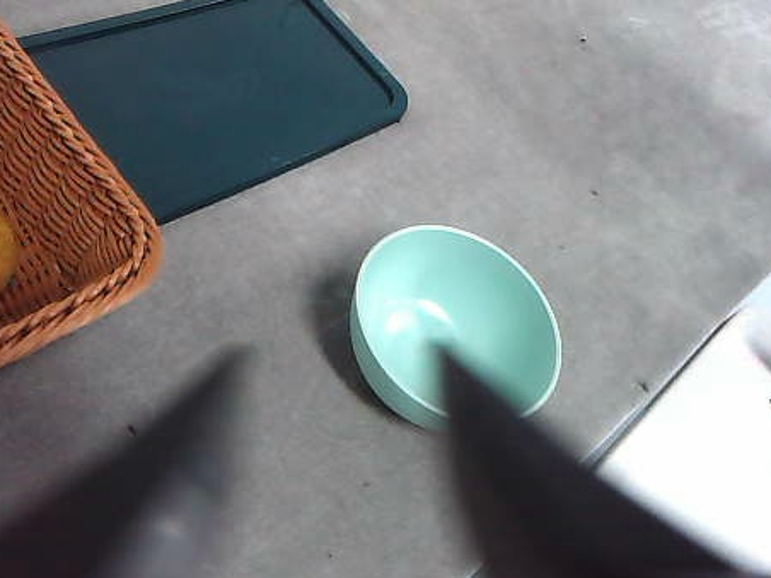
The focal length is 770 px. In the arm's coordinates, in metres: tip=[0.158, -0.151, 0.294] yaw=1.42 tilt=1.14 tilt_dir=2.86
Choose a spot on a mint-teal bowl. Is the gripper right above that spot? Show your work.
Mint-teal bowl: at (454, 323)
Where the gripper would land: below the image
Error right in the image ≈ 0.144 m
Error up in the image ≈ 0.196 m
Image right, in the arm's axes = (cos(yaw), sin(yaw)) = (cos(1.42), sin(1.42)) = (0.150, 0.989)
Image up, in the arm's axes = (-sin(yaw), cos(yaw)) = (-0.989, 0.150)
Move = error right × image right + error up × image up = 0.144 × (0.150, 0.989) + 0.196 × (-0.989, 0.150) = (-0.172, 0.172) m
New position = tip + move = (0.158, -0.151) + (-0.172, 0.172) = (-0.014, 0.021) m
Length of the move = √((-0.172)² + 0.172²) = 0.243 m
Lined up (within 0.02 m)? 0.243 ≥ 0.02, so no
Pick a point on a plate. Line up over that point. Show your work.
Plate: at (210, 92)
Where the gripper would land: below the image
Error right in the image ≈ -0.023 m
Error up in the image ≈ 0.349 m
Image right, in the arm's axes = (cos(yaw), sin(yaw)) = (cos(1.42), sin(1.42)) = (0.150, 0.989)
Image up, in the arm's axes = (-sin(yaw), cos(yaw)) = (-0.989, 0.150)
Move = error right × image right + error up × image up = -0.023 × (0.150, 0.989) + 0.349 × (-0.989, 0.150) = (-0.349, 0.030) m
New position = tip + move = (0.158, -0.151) + (-0.349, 0.030) = (-0.191, -0.121) m
Length of the move = √((-0.349)² + 0.030²) = 0.350 m
Lined up already (within 0.02 m)? 0.350 ≥ 0.02, so no
